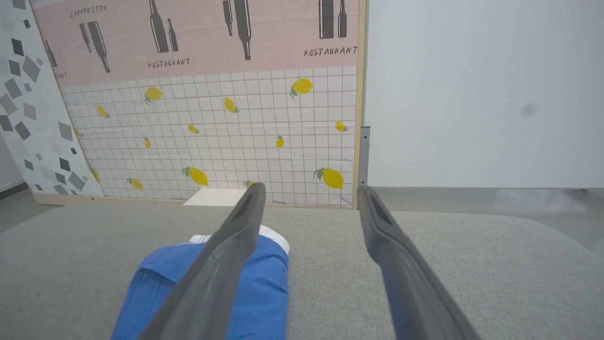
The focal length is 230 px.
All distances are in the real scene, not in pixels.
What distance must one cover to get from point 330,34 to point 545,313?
78.8cm

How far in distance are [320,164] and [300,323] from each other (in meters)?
0.701

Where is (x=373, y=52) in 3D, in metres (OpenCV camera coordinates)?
(0.272, -0.441, 0.874)

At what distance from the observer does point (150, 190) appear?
1.101 m

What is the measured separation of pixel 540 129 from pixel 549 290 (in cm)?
95.5

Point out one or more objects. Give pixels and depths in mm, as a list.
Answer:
- shorts (259,293): 224 mm
- table (471,264): 291 mm

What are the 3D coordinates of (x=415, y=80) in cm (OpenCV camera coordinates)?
(43.6, -33.9, 89.0)

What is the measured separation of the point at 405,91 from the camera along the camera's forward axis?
0.910m

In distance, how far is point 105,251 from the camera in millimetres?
346

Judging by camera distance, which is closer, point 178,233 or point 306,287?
point 306,287

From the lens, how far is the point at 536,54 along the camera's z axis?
79.3 cm

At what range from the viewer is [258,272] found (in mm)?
241

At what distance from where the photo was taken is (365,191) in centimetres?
9.8

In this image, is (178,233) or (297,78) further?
(297,78)

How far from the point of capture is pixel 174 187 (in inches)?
42.22

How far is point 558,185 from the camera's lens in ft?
3.111

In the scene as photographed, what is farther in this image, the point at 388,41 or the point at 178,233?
the point at 388,41

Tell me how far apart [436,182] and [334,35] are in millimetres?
752
